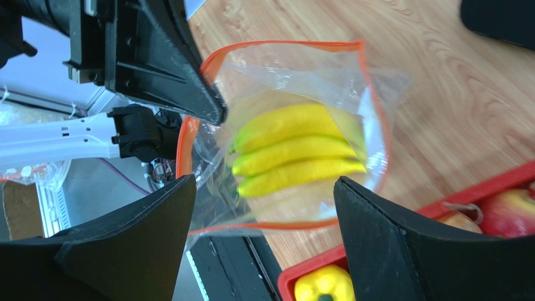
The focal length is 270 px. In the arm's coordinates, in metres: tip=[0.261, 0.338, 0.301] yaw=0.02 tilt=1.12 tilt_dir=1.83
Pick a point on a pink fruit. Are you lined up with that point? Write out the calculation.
Pink fruit: at (508, 209)
Spot straight below the gripper: (349, 192)
Offset right in the picture ~ 0.162 m
Offset up in the picture ~ -0.021 m
Picture right, in the arm's axes = (cos(yaw), sin(yaw)) = (cos(0.02), sin(0.02)) = (1.000, 0.020)
Picture up, in the arm's axes = (-sin(yaw), cos(yaw)) = (-0.020, 1.000)
Move = offset right * picture right + offset up * picture up = 0.162 * (1.000, 0.020) + (-0.021) * (-0.020, 1.000) = (0.162, -0.018) m
Target = tip + move = (0.261, 0.338) + (0.162, -0.018) = (0.423, 0.320) m
Length of the move = sqrt(0.162**2 + (-0.018)**2) = 0.163 m
Lined up (within 0.02 m)? 0.163 >= 0.02, so no
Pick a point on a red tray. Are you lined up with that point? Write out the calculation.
Red tray: at (517, 178)
Spot straight below the gripper: (349, 192)
Offset right in the picture ~ 0.170 m
Offset up in the picture ~ 0.009 m
Picture right, in the arm's axes = (cos(yaw), sin(yaw)) = (cos(0.02), sin(0.02)) = (1.000, 0.020)
Picture up, in the arm's axes = (-sin(yaw), cos(yaw)) = (-0.020, 1.000)
Move = offset right * picture right + offset up * picture up = 0.170 * (1.000, 0.020) + 0.009 * (-0.020, 1.000) = (0.170, 0.012) m
Target = tip + move = (0.261, 0.338) + (0.170, 0.012) = (0.431, 0.350) m
Length of the move = sqrt(0.170**2 + 0.012**2) = 0.170 m
Lined up (within 0.02 m)? 0.170 >= 0.02, so no
